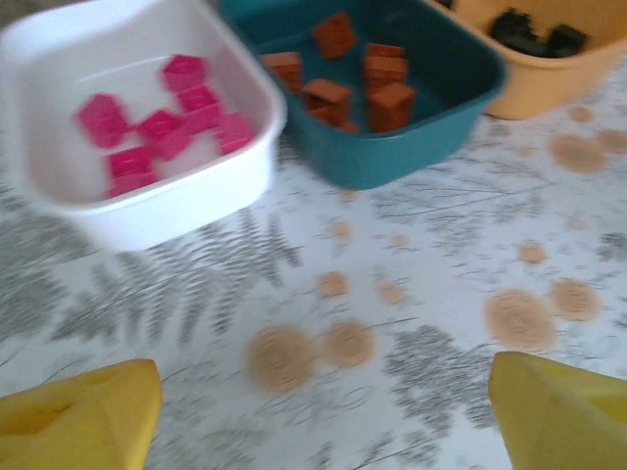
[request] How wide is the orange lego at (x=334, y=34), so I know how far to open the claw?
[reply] Around 1.5 in
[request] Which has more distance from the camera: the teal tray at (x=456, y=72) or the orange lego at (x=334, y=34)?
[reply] The orange lego
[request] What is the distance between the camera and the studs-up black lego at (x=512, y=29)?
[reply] Around 15.3 in
